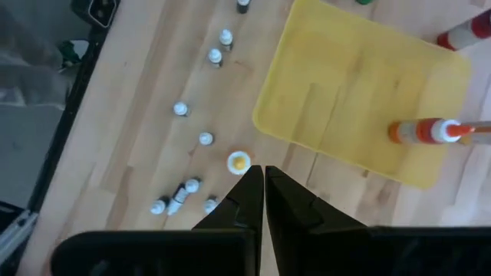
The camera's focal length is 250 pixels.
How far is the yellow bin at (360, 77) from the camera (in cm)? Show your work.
Real size ≈ 22.1 cm
Edges: (340, 159), (388, 28)
Size in pixels = sqrt((388 - 340)^2 + (159 - 28)^2) = 140 px
Distance from the camera = focal length * real size / size in pixels = 250 * 22.1 / 140 = 39.5 cm
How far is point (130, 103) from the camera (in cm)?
37.7
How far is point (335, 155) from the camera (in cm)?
38.5
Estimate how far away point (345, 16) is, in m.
0.388
